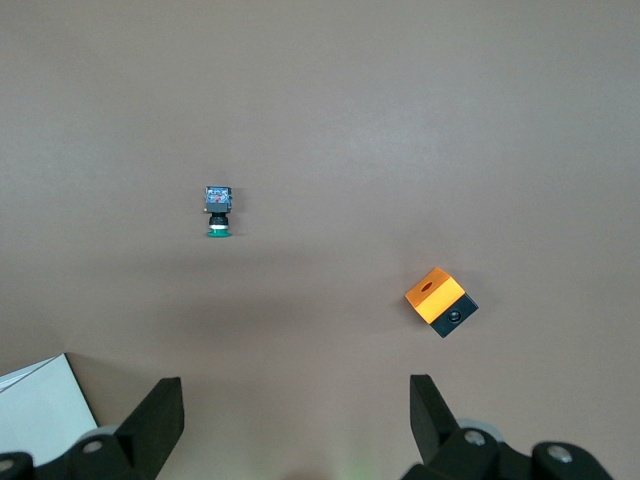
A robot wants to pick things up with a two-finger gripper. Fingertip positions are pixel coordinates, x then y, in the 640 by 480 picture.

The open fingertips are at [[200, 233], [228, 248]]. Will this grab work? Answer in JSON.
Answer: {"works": false, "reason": "slips"}

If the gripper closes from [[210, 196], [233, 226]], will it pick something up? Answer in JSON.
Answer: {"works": false, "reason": "finger_hits_object"}

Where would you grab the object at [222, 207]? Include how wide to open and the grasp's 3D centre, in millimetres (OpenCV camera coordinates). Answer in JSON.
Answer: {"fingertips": [[204, 211], [238, 211]], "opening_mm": 55, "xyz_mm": [-160, -48, 619]}

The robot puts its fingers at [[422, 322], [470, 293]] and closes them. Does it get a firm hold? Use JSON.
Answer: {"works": true}

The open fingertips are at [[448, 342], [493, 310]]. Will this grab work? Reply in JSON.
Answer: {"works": false, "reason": "misses"}

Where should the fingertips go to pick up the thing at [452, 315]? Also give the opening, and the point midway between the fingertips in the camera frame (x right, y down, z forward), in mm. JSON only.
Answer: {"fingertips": [[419, 321], [463, 283]], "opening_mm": 90, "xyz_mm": [184, 94, 598]}

